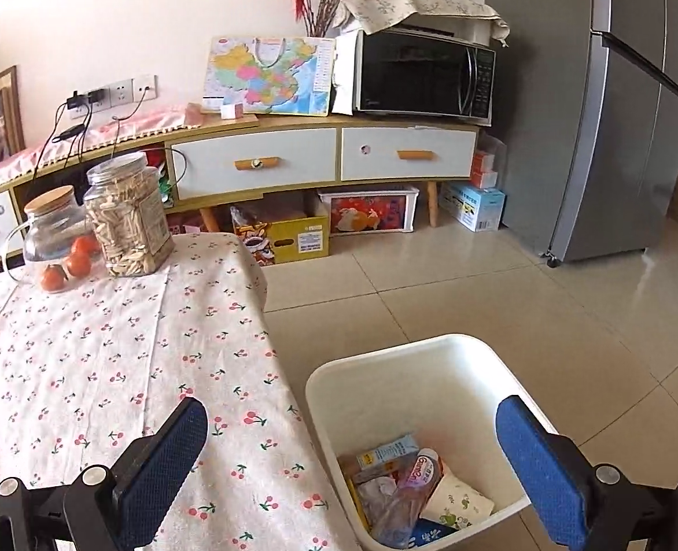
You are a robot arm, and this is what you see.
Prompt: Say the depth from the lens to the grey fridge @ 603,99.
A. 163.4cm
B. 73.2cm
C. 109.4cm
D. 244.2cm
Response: B

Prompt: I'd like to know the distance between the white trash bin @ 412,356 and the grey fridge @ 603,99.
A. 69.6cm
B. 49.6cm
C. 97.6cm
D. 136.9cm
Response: C

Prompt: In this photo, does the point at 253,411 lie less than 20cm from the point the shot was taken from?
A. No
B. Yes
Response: A

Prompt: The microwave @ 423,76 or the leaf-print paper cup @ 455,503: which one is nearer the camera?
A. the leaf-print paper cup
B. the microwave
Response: A

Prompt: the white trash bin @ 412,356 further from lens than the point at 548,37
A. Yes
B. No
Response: B

